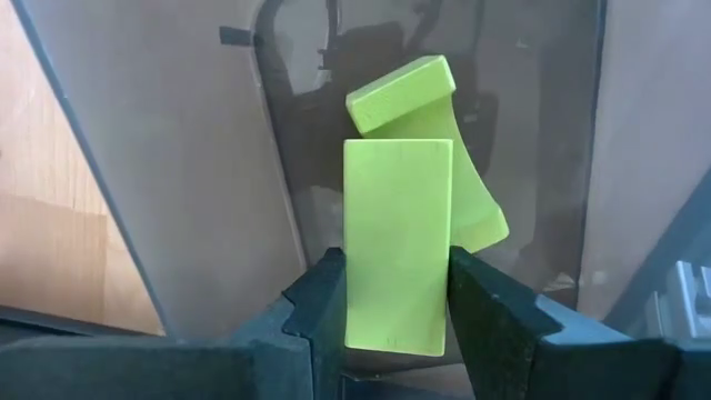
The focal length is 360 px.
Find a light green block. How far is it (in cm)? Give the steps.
Pixel: (396, 170)
Edge pixels: (398, 140), (398, 351)
Size in the image = 351 - 140 = 211 px
True size ~ 5.8 cm
Distance = focal length * true size / size in the image = 360 * 5.8 / 211 = 9.9 cm
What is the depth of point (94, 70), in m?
0.126
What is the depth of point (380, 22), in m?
0.122
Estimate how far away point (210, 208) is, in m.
0.148
